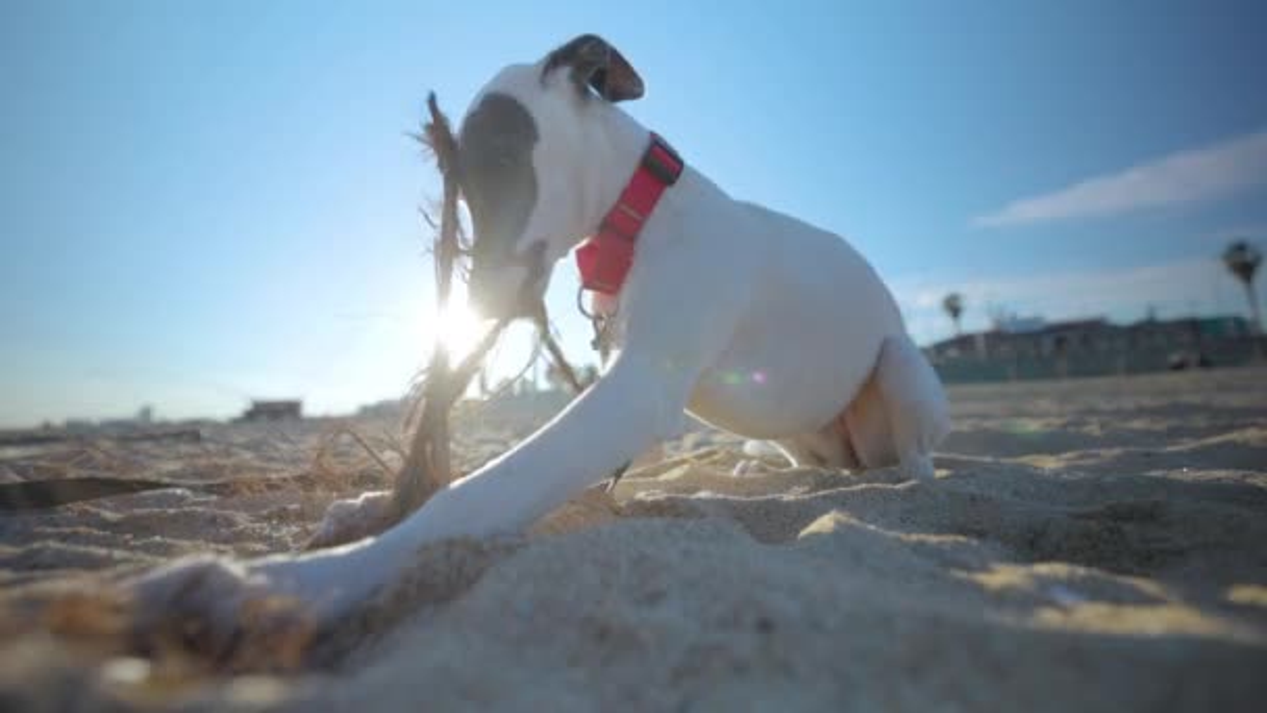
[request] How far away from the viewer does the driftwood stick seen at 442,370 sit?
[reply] 0.552 m from the camera.
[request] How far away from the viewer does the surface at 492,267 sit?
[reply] 0.550 m from the camera.
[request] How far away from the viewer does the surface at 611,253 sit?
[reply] 0.617 m from the camera.
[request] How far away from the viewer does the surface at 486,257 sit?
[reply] 0.548 m from the camera.
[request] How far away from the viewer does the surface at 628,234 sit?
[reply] 0.612 m from the camera.
